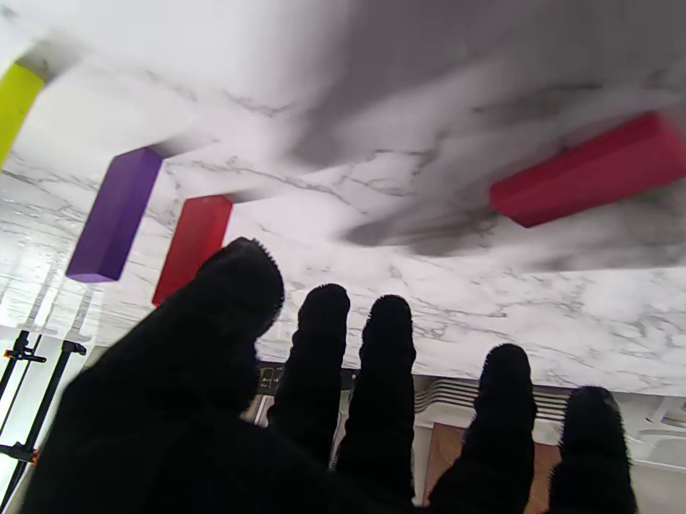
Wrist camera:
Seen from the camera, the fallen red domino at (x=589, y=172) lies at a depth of 9.1 cm.
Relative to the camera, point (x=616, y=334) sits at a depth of 22.4 cm.
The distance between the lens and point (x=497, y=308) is 21.6 cm.
